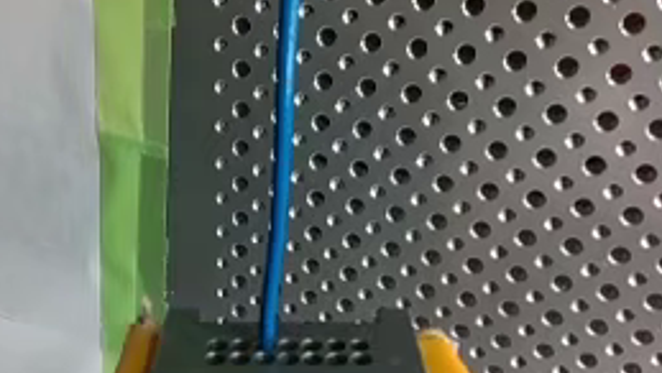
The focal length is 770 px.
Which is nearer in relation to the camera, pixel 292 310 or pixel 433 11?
pixel 433 11

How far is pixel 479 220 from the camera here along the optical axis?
36.5 cm

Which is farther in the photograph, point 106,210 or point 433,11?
point 106,210

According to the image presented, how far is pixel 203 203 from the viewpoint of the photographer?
1.316 ft

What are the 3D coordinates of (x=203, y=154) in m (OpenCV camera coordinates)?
(-0.065, -0.016, 0.388)

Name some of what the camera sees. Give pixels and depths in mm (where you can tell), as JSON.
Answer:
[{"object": "bench", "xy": [561, 172], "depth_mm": 344}, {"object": "cable", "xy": [287, 131]}]

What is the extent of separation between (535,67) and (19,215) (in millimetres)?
303

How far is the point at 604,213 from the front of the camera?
347 mm

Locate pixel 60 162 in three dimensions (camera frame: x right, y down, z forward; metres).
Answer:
(-0.150, -0.014, 0.419)

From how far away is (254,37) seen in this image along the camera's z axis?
354 mm

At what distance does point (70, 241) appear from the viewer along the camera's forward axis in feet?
1.452

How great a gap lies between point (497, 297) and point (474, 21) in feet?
0.440

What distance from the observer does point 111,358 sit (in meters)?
0.473

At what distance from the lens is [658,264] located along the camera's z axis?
351 mm

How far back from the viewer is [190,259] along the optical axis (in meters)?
0.420

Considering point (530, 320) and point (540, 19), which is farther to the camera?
point (530, 320)

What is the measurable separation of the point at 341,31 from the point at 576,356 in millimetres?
193

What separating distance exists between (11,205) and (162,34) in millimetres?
161
